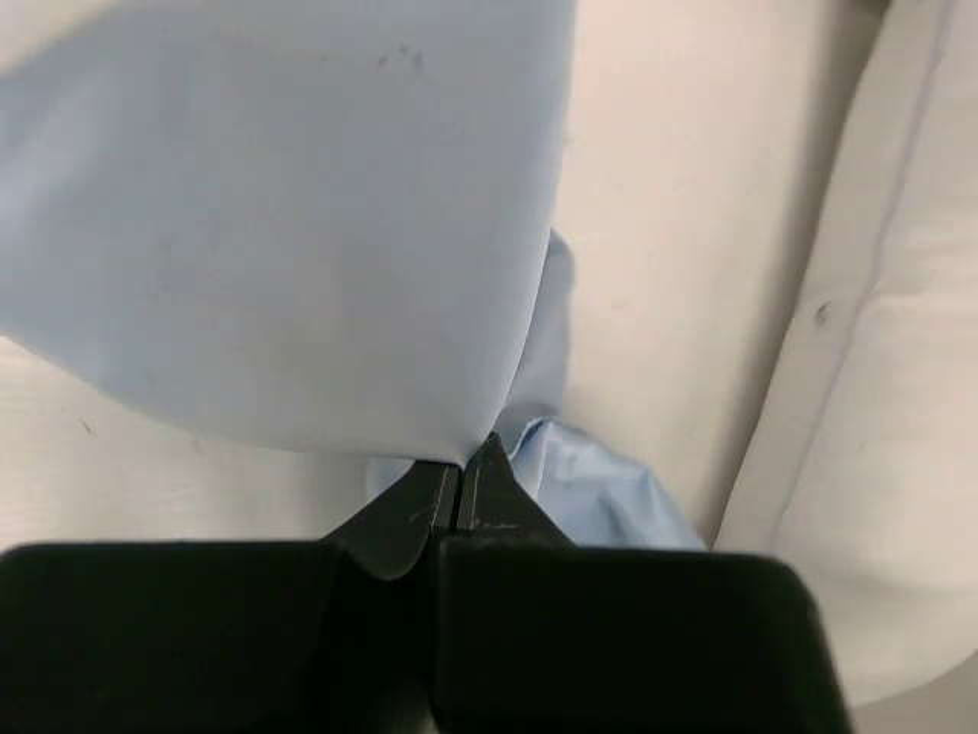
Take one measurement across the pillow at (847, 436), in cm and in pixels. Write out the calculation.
Actual size ~ 43.3 cm
Edges: (847, 123), (847, 691)
Apparent size = 691 - 123 = 568 px
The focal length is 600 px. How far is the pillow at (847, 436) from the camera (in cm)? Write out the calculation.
Distance = focal length * actual size / apparent size = 600 * 43.3 / 568 = 45.7 cm
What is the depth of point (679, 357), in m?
0.464
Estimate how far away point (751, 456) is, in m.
0.508
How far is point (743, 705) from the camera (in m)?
0.029
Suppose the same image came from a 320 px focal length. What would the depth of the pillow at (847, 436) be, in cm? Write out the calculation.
Distance = focal length * actual size / apparent size = 320 * 43.3 / 568 = 24.4 cm
